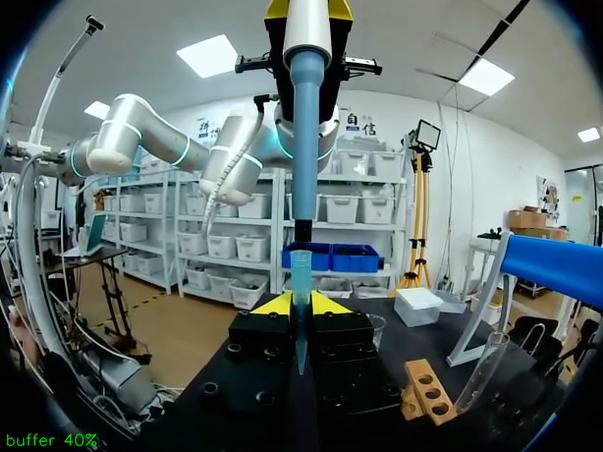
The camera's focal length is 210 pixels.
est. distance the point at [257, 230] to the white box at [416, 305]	2.07 meters
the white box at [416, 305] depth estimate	0.45 meters
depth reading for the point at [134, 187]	2.53 meters
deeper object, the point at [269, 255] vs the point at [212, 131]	the point at [212, 131]
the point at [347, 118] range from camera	2.21 meters
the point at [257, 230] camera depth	2.35 meters
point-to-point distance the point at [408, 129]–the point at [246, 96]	2.17 meters
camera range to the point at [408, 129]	2.12 meters
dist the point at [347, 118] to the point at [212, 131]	1.79 meters
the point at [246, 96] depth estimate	2.36 meters
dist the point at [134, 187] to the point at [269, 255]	2.62 meters
